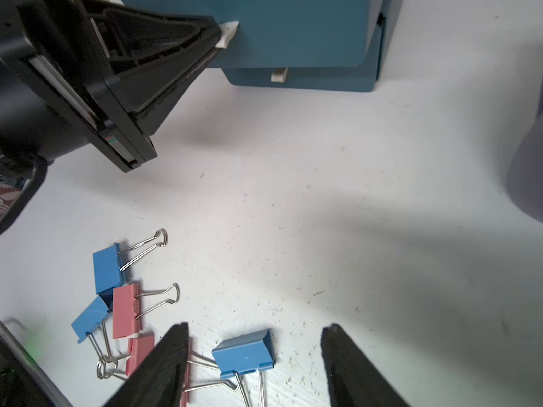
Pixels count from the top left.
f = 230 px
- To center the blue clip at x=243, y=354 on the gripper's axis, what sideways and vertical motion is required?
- Left: 9 millimetres; down: 109 millimetres.
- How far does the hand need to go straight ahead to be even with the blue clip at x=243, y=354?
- 61 millimetres.
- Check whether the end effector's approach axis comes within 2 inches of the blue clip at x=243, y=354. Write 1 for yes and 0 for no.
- 0
